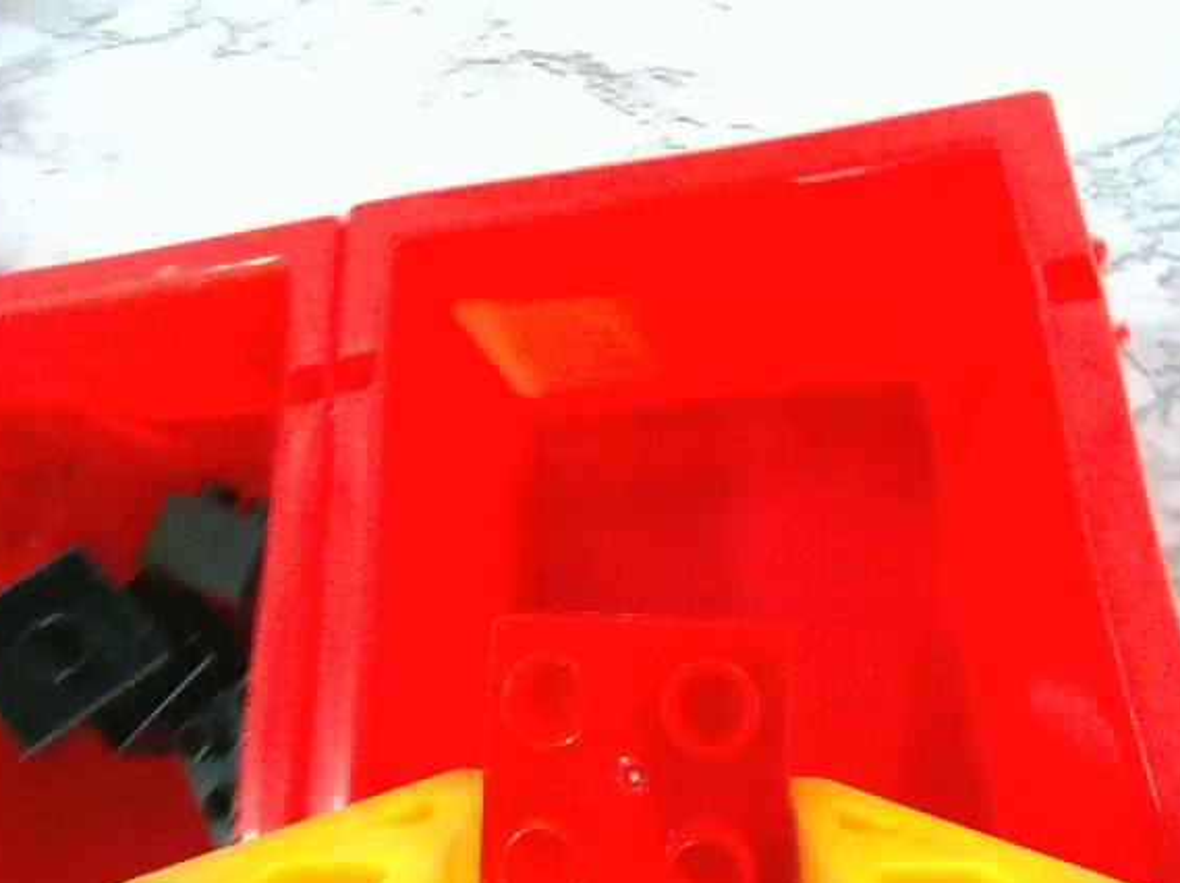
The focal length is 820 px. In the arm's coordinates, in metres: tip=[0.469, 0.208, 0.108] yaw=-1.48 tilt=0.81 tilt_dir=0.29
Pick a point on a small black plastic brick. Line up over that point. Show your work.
Small black plastic brick: at (63, 641)
Where the gripper would land: (637, 819)
Offset right in the picture ≈ -0.131 m
Offset up in the picture ≈ 0.033 m
Picture right, in the arm's axes = (cos(yaw), sin(yaw)) = (cos(-1.48), sin(-1.48)) = (0.091, -0.996)
Picture up, in the arm's axes = (-sin(yaw), cos(yaw)) = (0.996, 0.091)
Move = offset right * picture right + offset up * picture up = -0.131 * (0.091, -0.996) + 0.033 * (0.996, 0.091) = (0.021, 0.133) m
New position = tip + move = (0.469, 0.208) + (0.021, 0.133) = (0.490, 0.341) m
Length of the move = sqrt(0.021^2 + 0.133^2) = 0.135 m
Lined up to begin with (within 0.02 m)? 0.135 >= 0.02, so no
